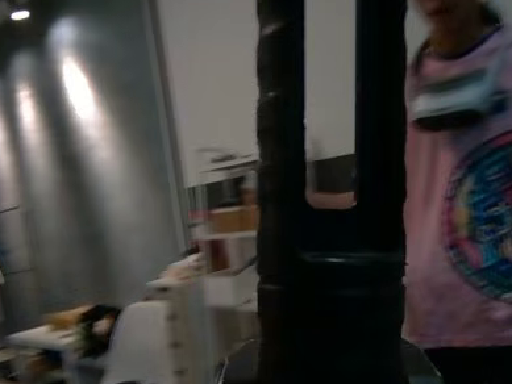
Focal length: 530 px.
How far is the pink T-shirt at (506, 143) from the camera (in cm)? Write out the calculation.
Physical size ≈ 63.7 cm
Opposite edges: (499, 345), (511, 28)
Size in the image = √((511 − 499)² + (345 − 28)²) = 317 px
Distance = focal length × physical size ÷ size in the image = 530 × 63.7 ÷ 317 = 106.5 cm
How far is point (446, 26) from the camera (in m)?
1.085
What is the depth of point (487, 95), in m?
1.053
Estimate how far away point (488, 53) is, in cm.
106.2
